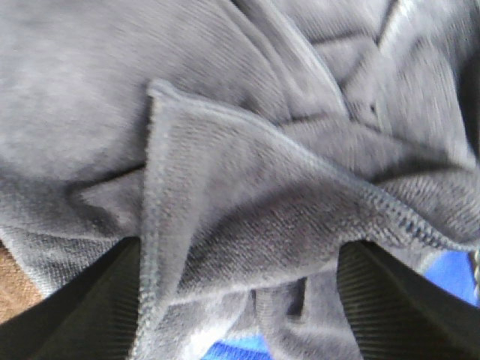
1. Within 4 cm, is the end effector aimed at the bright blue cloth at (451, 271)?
no
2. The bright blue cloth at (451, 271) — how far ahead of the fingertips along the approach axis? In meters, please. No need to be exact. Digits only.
0.04
